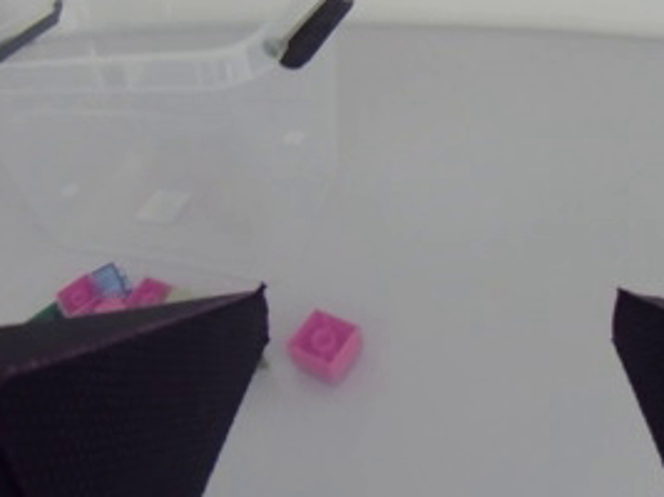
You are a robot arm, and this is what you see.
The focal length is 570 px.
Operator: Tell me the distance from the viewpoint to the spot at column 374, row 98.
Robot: The camera is 56.2 cm from the spot at column 374, row 98.
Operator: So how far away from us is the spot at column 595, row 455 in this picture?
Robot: Looks like 26.1 cm.
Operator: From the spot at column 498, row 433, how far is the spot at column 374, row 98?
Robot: It's about 37.9 cm.
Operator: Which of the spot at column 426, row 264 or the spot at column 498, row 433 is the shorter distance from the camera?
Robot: Pretty sure it's the spot at column 498, row 433.
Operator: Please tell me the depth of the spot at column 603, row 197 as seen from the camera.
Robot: Close to 40.0 cm.
